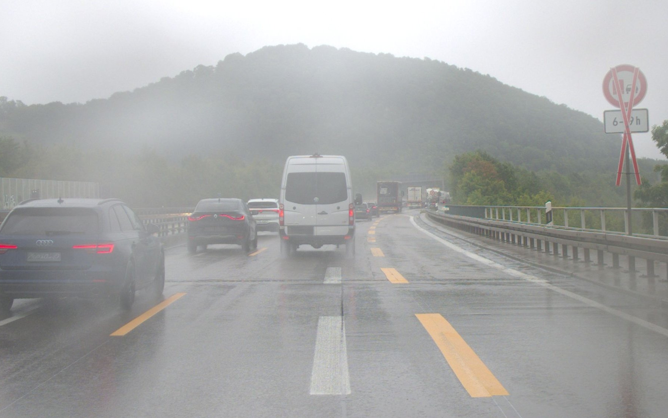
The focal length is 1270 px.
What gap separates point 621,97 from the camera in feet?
70.3

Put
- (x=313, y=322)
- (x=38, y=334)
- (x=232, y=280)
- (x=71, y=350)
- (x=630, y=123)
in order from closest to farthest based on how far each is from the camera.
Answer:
1. (x=71, y=350)
2. (x=38, y=334)
3. (x=630, y=123)
4. (x=313, y=322)
5. (x=232, y=280)

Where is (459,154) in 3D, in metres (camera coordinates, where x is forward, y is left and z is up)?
(21.79, -2.16, 0.93)

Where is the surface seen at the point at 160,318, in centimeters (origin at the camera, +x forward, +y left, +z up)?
(1547, 211, -132)

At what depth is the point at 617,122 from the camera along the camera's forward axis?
2147 cm

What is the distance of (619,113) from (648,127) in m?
0.53

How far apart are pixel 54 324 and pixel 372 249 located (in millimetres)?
17959

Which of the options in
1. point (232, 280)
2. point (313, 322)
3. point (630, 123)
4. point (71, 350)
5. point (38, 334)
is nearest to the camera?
point (71, 350)

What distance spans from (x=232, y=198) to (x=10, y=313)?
1744 cm

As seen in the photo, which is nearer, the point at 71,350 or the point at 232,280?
the point at 71,350

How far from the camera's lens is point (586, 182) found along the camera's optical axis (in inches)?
849

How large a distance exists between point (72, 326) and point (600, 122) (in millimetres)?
10572

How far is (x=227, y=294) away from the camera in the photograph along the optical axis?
35.6m

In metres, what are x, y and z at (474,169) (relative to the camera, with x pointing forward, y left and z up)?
(21.98, -2.42, 0.68)

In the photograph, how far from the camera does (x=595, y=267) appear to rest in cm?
2157

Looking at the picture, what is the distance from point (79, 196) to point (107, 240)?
2.03 ft

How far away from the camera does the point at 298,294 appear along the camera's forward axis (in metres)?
32.1

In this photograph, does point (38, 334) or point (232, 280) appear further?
point (232, 280)

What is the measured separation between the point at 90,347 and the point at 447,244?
28.9 feet

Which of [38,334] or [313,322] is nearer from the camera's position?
[38,334]

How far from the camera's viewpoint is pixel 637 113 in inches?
842

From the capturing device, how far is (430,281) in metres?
21.9

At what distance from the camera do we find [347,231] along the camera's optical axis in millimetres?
32061
